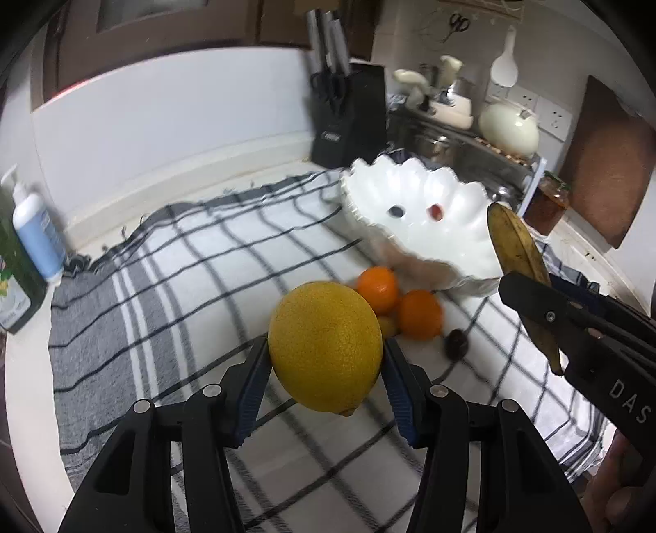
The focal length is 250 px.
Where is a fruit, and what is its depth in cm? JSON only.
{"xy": [324, 330], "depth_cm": 9.7}
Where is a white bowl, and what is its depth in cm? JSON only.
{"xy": [449, 252], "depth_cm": 32.0}
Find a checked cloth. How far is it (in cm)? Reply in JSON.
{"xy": [174, 304], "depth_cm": 22.1}
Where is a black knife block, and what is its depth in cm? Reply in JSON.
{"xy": [349, 135], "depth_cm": 41.1}
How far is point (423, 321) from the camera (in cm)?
20.0
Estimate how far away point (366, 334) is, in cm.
10.2
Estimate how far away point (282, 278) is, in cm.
26.2
